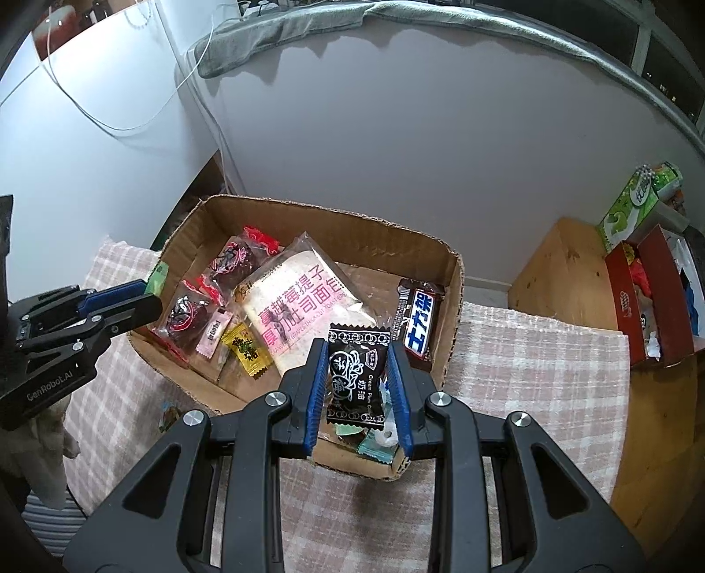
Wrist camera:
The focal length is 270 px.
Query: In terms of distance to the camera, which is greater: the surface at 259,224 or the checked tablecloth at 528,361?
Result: The surface at 259,224.
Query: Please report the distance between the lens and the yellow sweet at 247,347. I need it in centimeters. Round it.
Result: 22 centimeters.
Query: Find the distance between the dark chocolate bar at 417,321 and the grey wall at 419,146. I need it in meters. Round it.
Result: 0.48 meters.
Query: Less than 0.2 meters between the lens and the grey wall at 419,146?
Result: No.
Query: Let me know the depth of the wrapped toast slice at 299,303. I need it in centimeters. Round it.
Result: 20 centimeters.
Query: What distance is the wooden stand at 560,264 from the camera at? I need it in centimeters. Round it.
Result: 55 centimeters.
